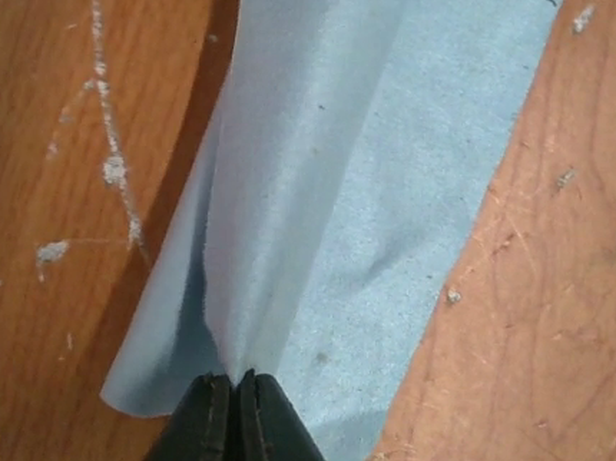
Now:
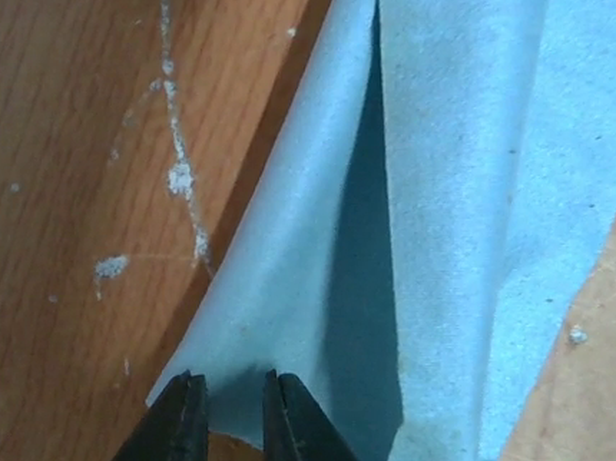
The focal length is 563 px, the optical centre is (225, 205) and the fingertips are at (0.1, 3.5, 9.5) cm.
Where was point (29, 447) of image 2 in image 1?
out of view
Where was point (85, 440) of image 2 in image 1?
[32, 410]
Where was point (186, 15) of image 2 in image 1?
[117, 20]
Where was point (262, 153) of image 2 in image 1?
[190, 148]
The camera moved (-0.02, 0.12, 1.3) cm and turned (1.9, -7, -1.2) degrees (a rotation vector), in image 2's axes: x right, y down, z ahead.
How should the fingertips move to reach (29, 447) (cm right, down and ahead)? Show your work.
Match in image 1: out of view, so can't triangulate
Estimated depth: about 10.6 cm
Right of the camera = (x - centre x) * depth / focal length = (29 - 225) * 10.6 / 563 = -3.7 cm
Down from the camera = (y - centre y) * depth / focal length = (447 - 205) * 10.6 / 563 = 4.6 cm
From the fingertips = (right, down, depth) - fingertips = (-3.7, 4.6, 10.6) - (0.1, 3.5, 9.5) = (-3.8, 1.1, 1.1) cm
If I closed now, would that point be between the fingertips? maybe
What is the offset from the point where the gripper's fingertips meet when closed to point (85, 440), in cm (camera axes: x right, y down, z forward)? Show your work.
Match in image 1: (32, 410)
Lens distortion: small
With the camera's turn undone = (32, 410) rotated by (-1.9, 7, 1.2) degrees = (100, 421)
Shift in y = 421 - 440 = -19 px
Pixels from centre = 421 - 205 = 216 px
Depth = (focal length * move down - pixels from centre * move ahead) / shift = (563 * 0.12 - 216 * 1.3) / (-19) = (67.56 - 280.8) / (-19) = -213.24 / (-19) = 11.2 cm
Right of the camera = (x - centre x) * depth / focal length = (85 - 225) * 11.2 / 563 = -2.8 cm
Down from the camera = (y - centre y) * depth / focal length = (440 - 205) * 11.2 / 563 = 4.7 cm
From the fingertips = (right, down, depth) - fingertips = (-2.8, 4.7, 11.2) - (0.1, 3.5, 9.5) = (-2.9, 1.2, 1.7) cm
If I closed now, would that point be between the fingertips? no
